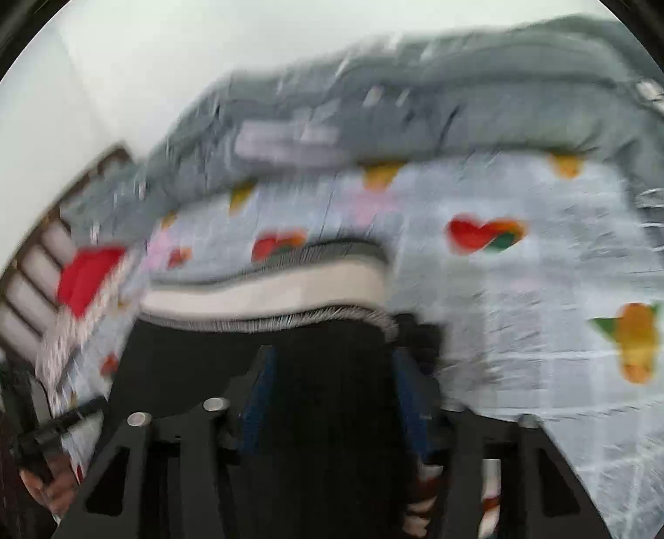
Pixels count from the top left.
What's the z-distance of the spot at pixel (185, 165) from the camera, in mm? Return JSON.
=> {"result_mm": 500}
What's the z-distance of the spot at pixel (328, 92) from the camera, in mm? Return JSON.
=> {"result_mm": 297}
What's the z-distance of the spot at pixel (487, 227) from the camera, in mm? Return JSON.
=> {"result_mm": 228}
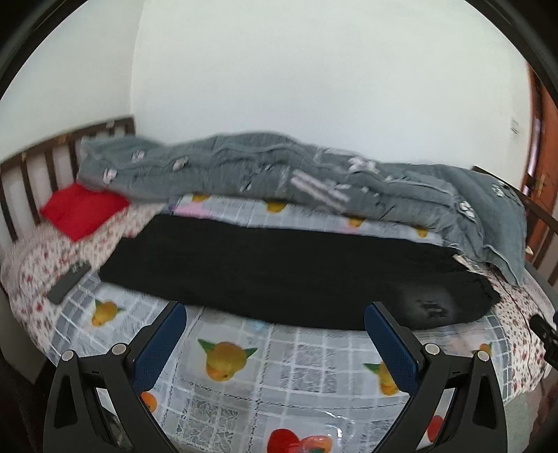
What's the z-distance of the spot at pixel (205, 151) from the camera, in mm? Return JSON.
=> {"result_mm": 655}
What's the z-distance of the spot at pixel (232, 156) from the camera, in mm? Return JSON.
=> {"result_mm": 646}
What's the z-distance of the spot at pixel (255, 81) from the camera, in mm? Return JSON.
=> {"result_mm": 698}
